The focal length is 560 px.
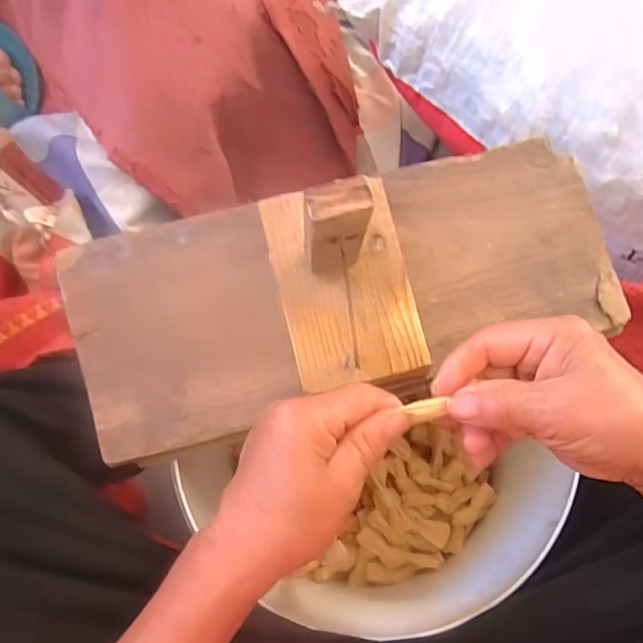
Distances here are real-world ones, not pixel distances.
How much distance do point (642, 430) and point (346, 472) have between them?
14.1cm

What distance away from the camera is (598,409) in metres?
0.249

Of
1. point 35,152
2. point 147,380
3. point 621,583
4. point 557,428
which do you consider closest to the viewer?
point 557,428

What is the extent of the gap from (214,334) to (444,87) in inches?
16.28

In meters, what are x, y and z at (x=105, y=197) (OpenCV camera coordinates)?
(-0.220, -0.117, 0.643)

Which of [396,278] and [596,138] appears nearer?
[396,278]

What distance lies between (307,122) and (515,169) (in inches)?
14.05

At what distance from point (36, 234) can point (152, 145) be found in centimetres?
15.0

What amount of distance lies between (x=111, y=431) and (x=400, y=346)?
0.203 m

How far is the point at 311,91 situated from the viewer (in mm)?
724

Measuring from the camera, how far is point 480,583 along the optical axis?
41.4 cm

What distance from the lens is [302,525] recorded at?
0.252 meters

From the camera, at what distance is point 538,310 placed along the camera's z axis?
411 millimetres

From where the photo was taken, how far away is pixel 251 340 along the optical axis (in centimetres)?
40.5

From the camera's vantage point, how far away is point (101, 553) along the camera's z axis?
302mm

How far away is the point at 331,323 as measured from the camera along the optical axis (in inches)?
15.29

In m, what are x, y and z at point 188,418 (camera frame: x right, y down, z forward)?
(-0.091, 0.072, 0.390)

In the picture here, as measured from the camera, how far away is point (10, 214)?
2.102 ft

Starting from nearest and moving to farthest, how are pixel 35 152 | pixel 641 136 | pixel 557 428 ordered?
pixel 557 428 → pixel 641 136 → pixel 35 152

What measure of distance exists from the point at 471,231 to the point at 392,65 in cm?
33.9

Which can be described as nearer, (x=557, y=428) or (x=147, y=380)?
(x=557, y=428)

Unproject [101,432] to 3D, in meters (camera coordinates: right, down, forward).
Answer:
(-0.146, 0.079, 0.381)

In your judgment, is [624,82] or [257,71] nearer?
[624,82]
